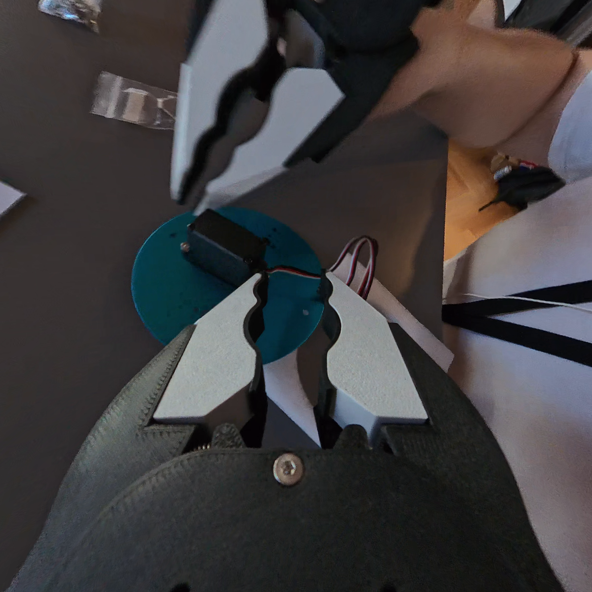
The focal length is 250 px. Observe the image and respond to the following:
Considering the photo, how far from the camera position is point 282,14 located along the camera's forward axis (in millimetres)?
116

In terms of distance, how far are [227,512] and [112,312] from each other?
144mm

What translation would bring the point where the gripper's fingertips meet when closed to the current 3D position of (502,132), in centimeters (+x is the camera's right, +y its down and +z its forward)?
(22.0, -15.9, 11.1)

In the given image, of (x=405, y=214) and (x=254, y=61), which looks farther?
(x=405, y=214)

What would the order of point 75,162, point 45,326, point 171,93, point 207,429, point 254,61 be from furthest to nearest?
1. point 171,93
2. point 75,162
3. point 45,326
4. point 254,61
5. point 207,429

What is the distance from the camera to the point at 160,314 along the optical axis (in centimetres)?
13.8

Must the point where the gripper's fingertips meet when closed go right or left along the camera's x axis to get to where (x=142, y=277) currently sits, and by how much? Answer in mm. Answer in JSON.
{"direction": "left", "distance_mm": 87}

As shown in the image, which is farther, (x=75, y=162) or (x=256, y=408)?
(x=75, y=162)

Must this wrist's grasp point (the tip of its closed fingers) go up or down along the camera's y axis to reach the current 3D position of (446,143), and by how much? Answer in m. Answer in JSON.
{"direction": "up", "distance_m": 0.166}

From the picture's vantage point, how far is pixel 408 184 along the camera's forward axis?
252 millimetres

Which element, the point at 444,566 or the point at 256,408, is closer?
the point at 444,566

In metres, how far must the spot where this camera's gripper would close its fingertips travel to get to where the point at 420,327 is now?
0.112

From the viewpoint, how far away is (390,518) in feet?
0.143

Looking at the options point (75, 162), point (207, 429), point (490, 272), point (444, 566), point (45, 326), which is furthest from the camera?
point (490, 272)

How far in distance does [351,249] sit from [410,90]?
0.366 ft

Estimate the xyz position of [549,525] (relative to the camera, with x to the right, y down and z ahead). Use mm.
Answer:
(153, 138, 150)

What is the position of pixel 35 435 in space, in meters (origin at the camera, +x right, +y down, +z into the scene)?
(-0.130, 0.070, 0.124)

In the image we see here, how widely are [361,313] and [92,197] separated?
0.185 meters

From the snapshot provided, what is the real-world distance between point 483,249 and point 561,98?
15.6 cm

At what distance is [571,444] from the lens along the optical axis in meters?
0.150

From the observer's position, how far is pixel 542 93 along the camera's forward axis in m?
0.230

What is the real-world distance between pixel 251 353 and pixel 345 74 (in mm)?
127

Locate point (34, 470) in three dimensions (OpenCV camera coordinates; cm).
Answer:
(-12.7, 8.5, 12.1)

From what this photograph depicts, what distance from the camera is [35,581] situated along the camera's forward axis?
40 mm

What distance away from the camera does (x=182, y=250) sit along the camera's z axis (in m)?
0.146

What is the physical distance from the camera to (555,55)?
215 millimetres

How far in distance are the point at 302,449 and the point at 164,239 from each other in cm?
15.7
